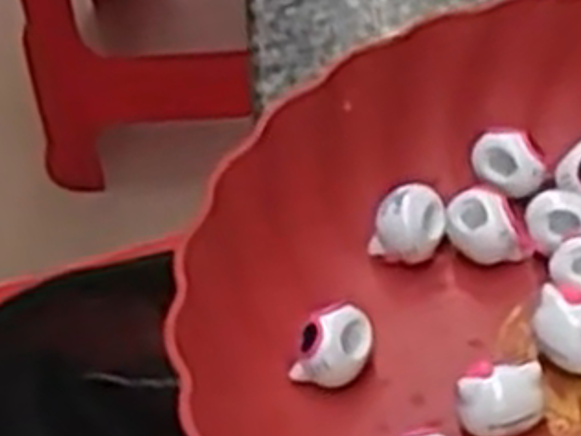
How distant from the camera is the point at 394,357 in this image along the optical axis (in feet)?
1.428

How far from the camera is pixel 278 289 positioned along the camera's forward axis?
440 mm

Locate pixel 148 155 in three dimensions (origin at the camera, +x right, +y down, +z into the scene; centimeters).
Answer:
(-16.8, -7.4, 171.3)

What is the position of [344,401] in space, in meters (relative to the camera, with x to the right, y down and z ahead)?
(0.016, 0.056, 0.425)

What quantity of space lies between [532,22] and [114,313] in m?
0.312

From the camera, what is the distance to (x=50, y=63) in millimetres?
1716

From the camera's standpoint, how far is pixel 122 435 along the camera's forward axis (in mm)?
715

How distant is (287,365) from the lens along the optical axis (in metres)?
0.428

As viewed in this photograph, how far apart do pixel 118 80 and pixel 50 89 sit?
0.390 feet

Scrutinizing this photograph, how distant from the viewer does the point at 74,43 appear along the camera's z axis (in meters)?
1.702

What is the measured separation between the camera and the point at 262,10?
0.583 meters

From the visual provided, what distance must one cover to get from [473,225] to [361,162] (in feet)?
0.145

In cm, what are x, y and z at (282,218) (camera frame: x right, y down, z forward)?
(-0.2, 0.0, 45.0)

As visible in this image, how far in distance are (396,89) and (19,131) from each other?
139.3 centimetres

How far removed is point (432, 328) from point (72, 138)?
4.422ft

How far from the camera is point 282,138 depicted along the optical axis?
454 millimetres

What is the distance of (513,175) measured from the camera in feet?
1.514
